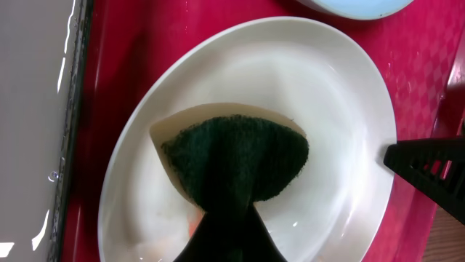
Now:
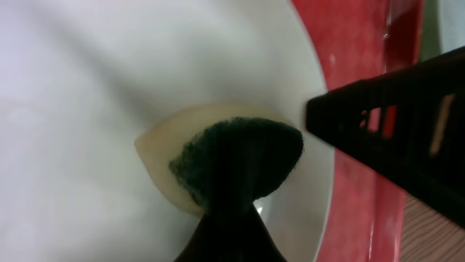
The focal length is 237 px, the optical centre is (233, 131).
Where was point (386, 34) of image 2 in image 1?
[443, 96]
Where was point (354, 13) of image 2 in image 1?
[424, 79]
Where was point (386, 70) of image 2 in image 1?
[437, 122]
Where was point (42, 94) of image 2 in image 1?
[274, 102]
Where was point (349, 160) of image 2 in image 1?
[398, 180]
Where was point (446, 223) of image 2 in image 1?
[458, 258]
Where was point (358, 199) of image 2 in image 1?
[397, 211]
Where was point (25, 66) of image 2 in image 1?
[273, 87]
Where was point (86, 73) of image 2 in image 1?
[294, 95]
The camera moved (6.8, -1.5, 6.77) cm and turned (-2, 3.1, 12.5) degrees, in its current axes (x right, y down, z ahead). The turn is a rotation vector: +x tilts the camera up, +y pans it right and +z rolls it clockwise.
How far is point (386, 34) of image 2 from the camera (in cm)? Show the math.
In image 1: (443, 96)
Lens distortion: small
Corrected for the turn = (443, 96) rotated by (2, -3.1, -12.5) degrees = (410, 47)
Shift in x = 410 - 386 = 24 px
Pixels from centre = 410 - 233 = 177 px
Depth = (focal length · move right - pixels from centre · move ahead) / shift = (237 · 6.8 - 177 · 6.77) / 24 = (1611.6 - 1198.29) / 24 = 413.31 / 24 = 17.2 cm
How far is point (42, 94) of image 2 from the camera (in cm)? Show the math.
In image 1: (274, 102)
Lens distortion: small
Corrected for the turn = (274, 102) rotated by (2, -3.1, -12.5) degrees = (253, 87)
Shift in x = 253 - 42 = 211 px
Pixels from centre = 253 - 233 = 20 px
Depth = (focal length · move right - pixels from centre · move ahead) / shift = (237 · 6.8 - 20 · 6.77) / 211 = (1611.6 - 135.4) / 211 = 1476.2 / 211 = 7.0 cm
